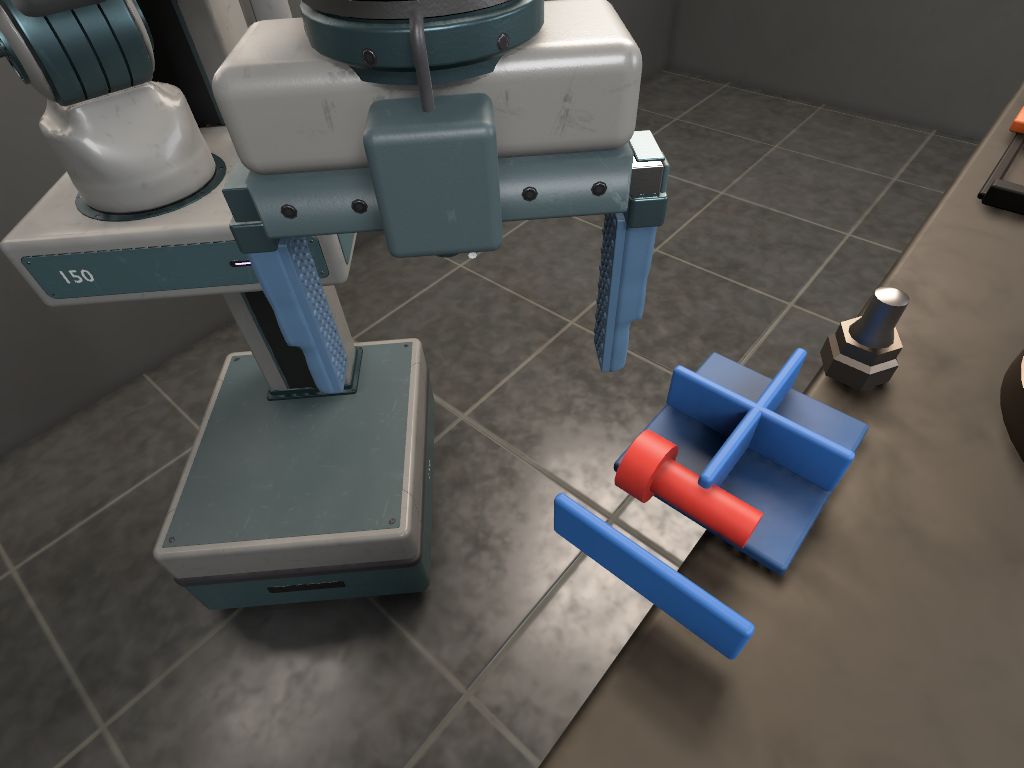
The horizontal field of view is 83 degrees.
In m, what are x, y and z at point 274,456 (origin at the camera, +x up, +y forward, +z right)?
(-0.135, 1.083, -0.442)

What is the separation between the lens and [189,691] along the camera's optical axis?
3.437ft

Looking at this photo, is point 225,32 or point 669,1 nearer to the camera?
point 225,32

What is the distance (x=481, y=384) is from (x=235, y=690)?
0.84 metres

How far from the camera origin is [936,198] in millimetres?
2027

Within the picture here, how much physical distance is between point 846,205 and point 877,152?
0.45 m

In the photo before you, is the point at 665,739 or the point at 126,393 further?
the point at 126,393

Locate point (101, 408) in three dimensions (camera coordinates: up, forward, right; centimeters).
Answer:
(-6.4, 153.0, -107.9)

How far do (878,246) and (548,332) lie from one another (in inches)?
44.16

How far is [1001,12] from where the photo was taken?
2050mm

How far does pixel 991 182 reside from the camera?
61.3cm

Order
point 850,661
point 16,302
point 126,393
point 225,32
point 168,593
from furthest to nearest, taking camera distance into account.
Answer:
point 126,393
point 16,302
point 168,593
point 225,32
point 850,661

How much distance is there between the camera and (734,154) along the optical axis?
90.83 inches

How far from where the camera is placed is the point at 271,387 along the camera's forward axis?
1.17 meters

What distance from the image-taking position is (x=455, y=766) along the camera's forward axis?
0.95m

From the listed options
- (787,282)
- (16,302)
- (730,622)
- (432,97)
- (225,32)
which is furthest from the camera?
(787,282)

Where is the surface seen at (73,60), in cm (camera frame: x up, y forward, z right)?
(29.7, 53.5, -40.3)

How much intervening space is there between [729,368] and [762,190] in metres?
1.95

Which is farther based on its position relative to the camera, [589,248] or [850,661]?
[589,248]

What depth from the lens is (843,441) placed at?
39.6 centimetres

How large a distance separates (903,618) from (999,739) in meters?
0.06

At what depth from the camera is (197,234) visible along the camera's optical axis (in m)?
0.61

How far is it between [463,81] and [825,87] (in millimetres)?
3020
